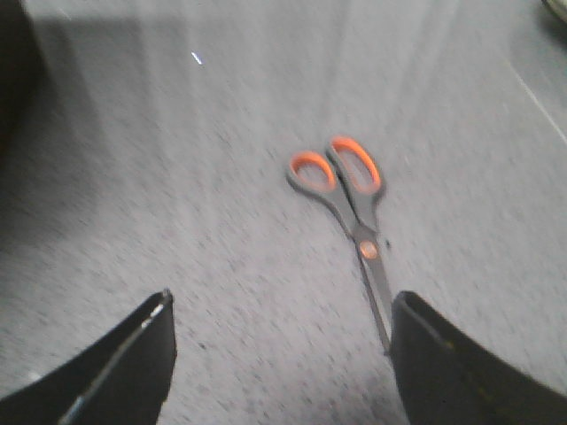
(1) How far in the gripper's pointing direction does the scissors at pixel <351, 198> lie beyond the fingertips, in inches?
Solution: 8.7 in.
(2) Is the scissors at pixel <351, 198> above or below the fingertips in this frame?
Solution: Above.
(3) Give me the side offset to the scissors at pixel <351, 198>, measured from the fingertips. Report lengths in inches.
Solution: 2.1 in right.
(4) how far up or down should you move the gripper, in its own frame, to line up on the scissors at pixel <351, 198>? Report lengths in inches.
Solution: 1.8 in down.
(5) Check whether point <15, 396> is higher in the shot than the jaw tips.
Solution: No.
